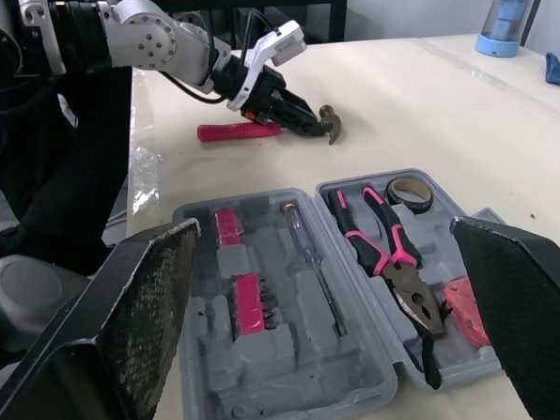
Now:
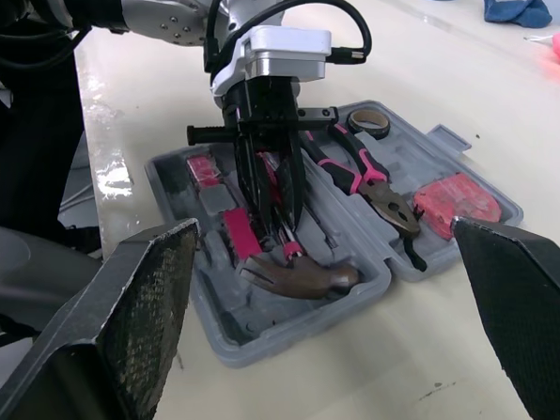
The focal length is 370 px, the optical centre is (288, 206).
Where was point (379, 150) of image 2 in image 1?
[414, 228]
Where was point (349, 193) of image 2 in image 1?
[371, 274]
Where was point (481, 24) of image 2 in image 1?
[542, 86]
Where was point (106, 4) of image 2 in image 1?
moved
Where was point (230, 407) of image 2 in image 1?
out of view
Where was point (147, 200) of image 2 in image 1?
hidden
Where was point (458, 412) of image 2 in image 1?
out of view
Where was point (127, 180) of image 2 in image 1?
hidden
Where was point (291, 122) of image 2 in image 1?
moved
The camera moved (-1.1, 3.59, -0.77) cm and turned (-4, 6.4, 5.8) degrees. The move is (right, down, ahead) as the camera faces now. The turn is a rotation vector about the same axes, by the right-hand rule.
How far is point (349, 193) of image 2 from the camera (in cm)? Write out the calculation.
Match in image 1: (371, 274)
Lens distortion: small
Corrected for the turn = (371, 274) rotated by (4, -6.4, -5.8) degrees = (333, 240)
Disparity in y = 240 − 193 = 47 px
Pixels from centre = 240 − 206 = 34 px
Depth = (focal length × move down − pixels from centre × move ahead) ÷ disparity = (370 × 3.59 − 34 × (-0.77)) ÷ 47 = (1328.3 − (-26.18)) ÷ 47 = 1354.48 ÷ 47 = 28.8 cm
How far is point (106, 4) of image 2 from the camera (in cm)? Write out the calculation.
Match in image 1: it moved, so can't triangulate
Depth ≈ 27.9 cm
